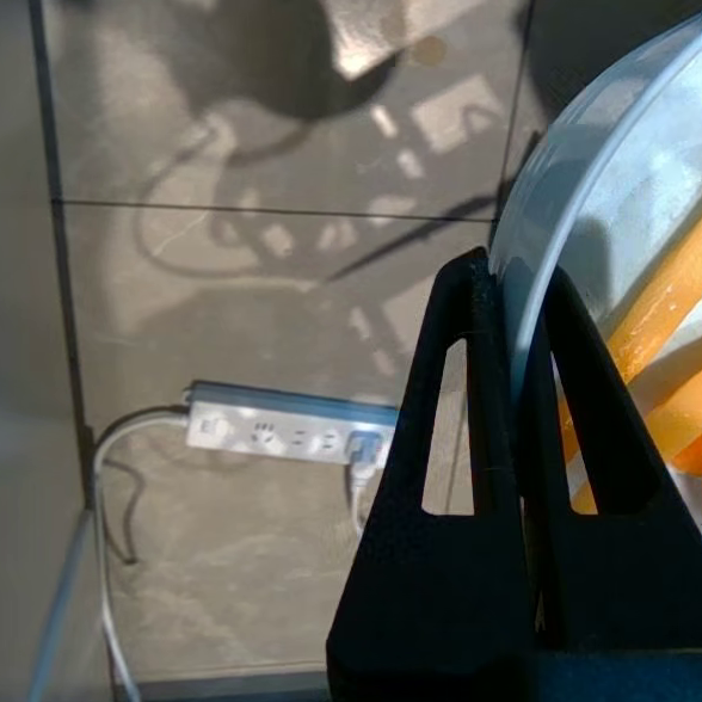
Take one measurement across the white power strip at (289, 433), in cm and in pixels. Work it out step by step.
Physical span ~ 6.3 cm
Edges: (287, 457), (294, 393)
Apparent span = sqrt((294 - 287)**2 + (457 - 393)**2) = 64 px
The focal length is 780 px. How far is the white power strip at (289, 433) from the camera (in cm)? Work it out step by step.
Depth = focal length * physical span / apparent span = 780 * 6.3 / 64 = 76.8 cm
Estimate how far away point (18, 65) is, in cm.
48.4
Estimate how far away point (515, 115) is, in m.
0.67
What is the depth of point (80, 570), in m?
0.64
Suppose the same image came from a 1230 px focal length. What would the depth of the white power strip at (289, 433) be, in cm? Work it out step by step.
Depth = focal length * physical span / apparent span = 1230 * 6.3 / 64 = 121.1 cm
